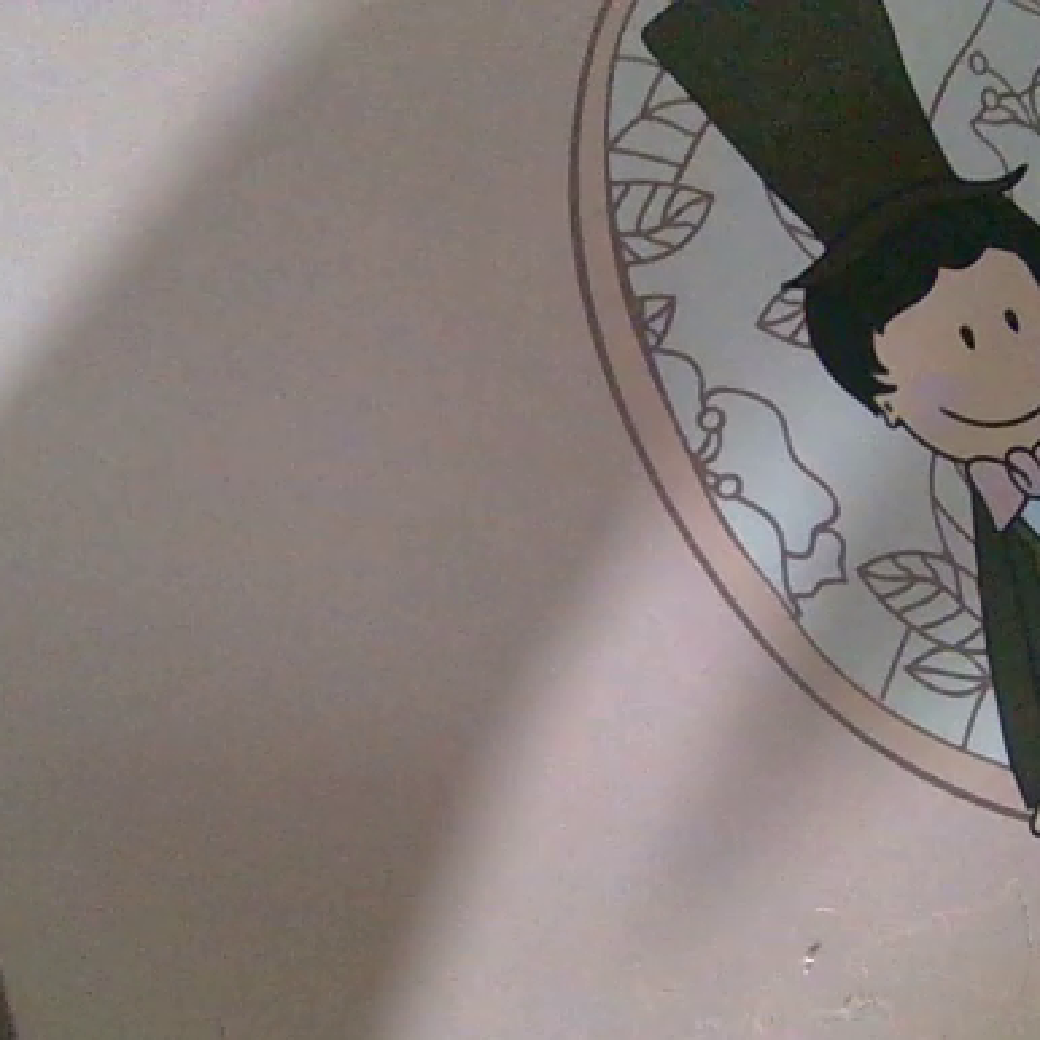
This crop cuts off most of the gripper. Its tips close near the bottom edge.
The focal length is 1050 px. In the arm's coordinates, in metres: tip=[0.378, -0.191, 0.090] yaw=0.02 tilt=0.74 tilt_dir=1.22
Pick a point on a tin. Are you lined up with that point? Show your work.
Tin: pixel (268, 701)
Going straight down, the gripper lands at: (616, 1032)
Error right in the image ≈ -0.031 m
Error up in the image ≈ 0.028 m
Image right, in the arm's axes = (cos(yaw), sin(yaw)) = (cos(0.02), sin(0.02)) = (1.000, 0.020)
Image up, in the arm's axes = (-sin(yaw), cos(yaw)) = (-0.020, 1.000)
Move = error right × image right + error up × image up = -0.031 × (1.000, 0.020) + 0.028 × (-0.020, 1.000) = (-0.032, 0.027) m
Goal = tip + move = (0.378, -0.191) + (-0.032, 0.027) = (0.346, -0.164) m
Length of the move = √((-0.032)² + 0.027²) = 0.042 m
Lined up (within 0.02 m)? 0.042 ≥ 0.02, so no
